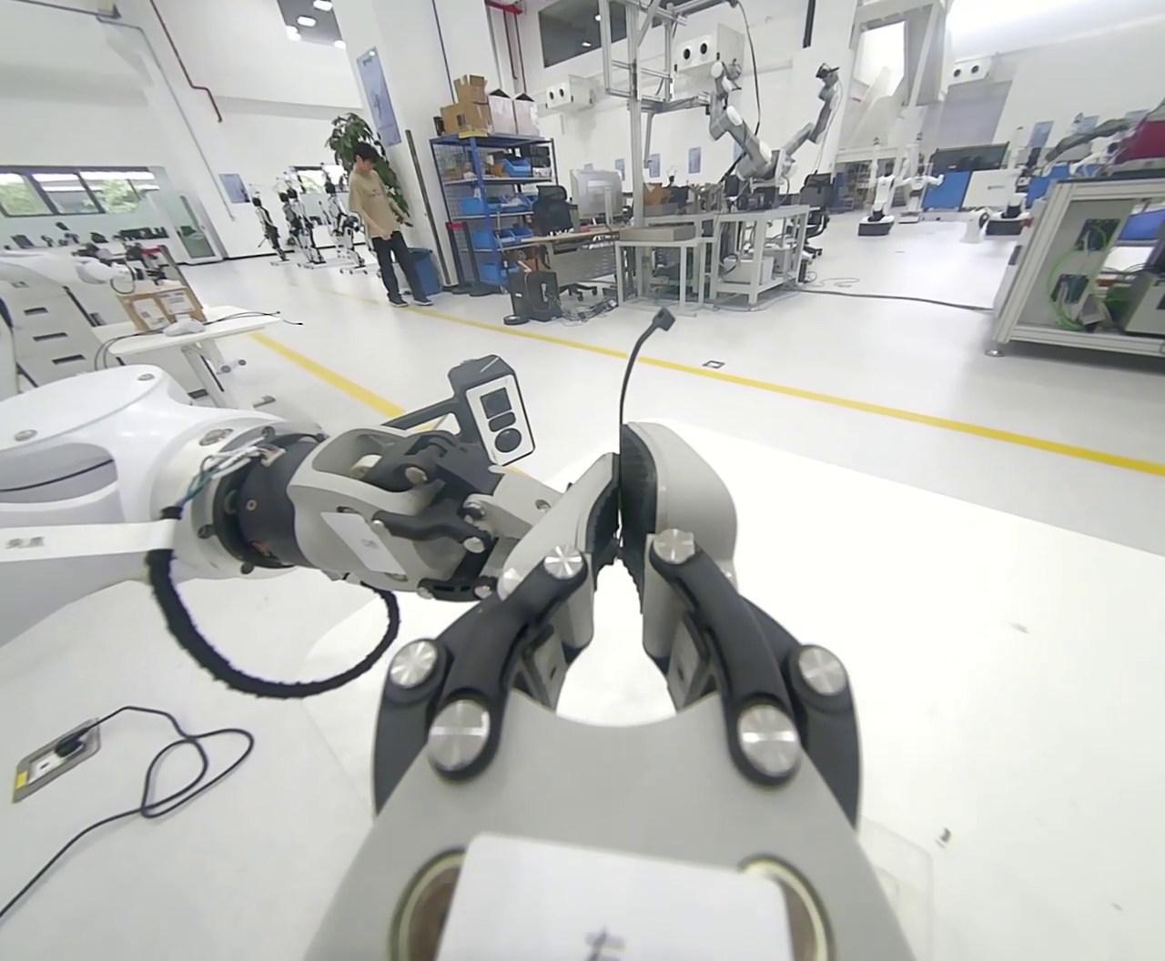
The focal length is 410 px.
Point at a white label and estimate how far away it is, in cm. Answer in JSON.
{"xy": [602, 901], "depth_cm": 4.3}
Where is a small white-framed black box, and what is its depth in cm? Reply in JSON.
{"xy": [493, 409], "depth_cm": 24.9}
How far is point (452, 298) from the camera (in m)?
4.902
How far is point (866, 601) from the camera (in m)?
0.389
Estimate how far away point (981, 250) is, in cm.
450.4
